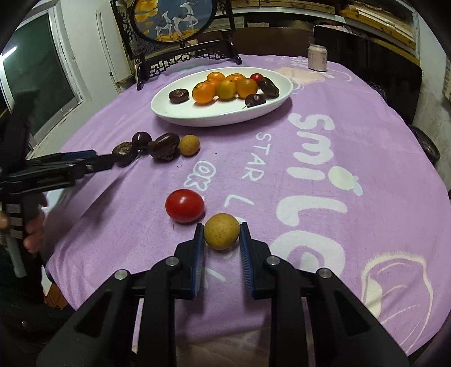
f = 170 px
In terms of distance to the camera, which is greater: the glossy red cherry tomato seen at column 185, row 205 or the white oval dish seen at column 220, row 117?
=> the white oval dish
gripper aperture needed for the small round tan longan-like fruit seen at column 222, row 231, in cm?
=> 2.6 cm
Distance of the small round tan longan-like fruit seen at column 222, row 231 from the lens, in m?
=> 0.108 m
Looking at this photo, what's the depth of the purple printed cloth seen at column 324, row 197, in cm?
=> 14.2 cm
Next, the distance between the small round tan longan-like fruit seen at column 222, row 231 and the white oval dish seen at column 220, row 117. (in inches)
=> 5.6 in
